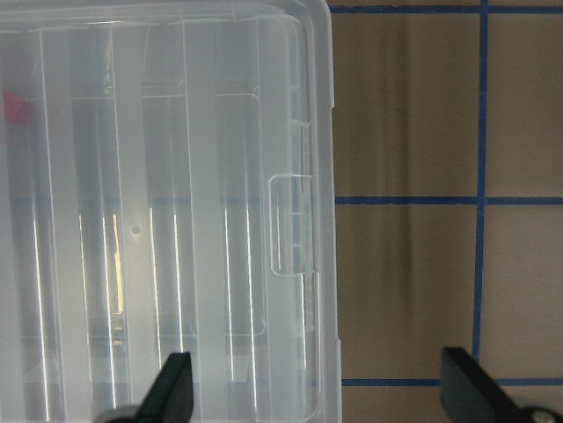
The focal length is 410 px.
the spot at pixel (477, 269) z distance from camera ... 20.7 in
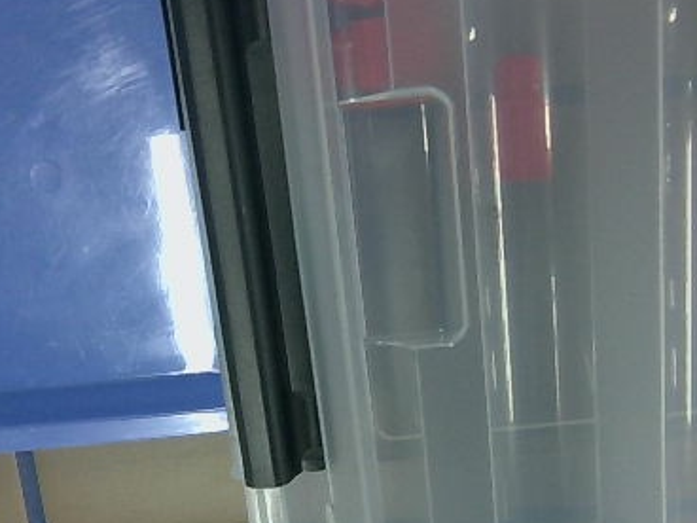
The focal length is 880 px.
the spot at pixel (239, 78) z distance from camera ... 10.7 in
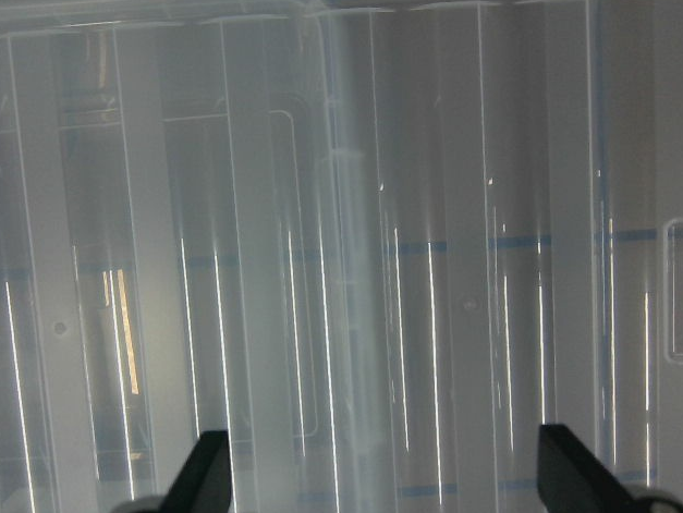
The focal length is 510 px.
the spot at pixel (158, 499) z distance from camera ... 13.5 in
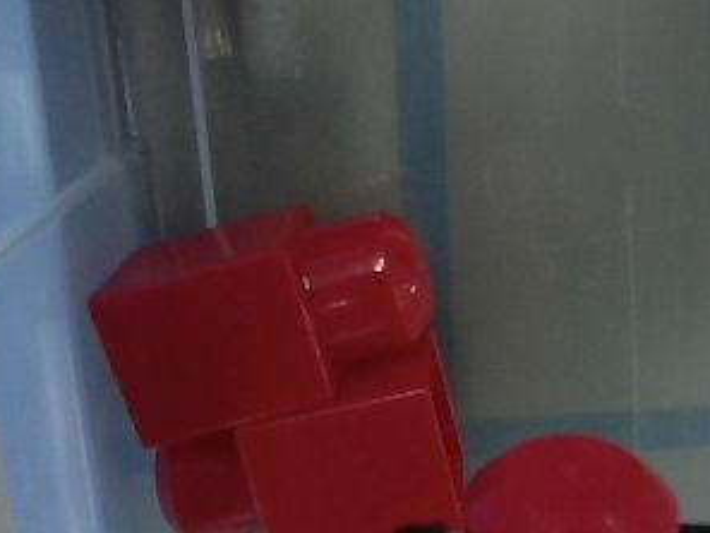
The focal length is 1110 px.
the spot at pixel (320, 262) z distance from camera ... 8.0 in
